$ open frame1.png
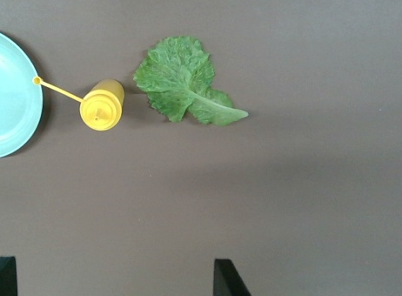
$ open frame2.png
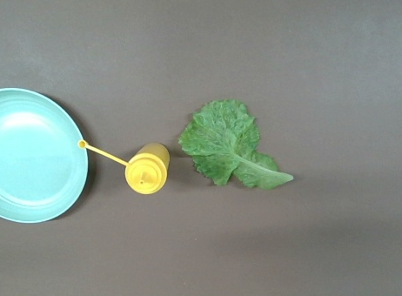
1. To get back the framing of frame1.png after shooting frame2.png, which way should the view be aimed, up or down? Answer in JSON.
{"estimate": "down"}
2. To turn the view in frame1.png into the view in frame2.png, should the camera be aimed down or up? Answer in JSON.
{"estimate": "up"}
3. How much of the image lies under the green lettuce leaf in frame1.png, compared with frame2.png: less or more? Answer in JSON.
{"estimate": "more"}
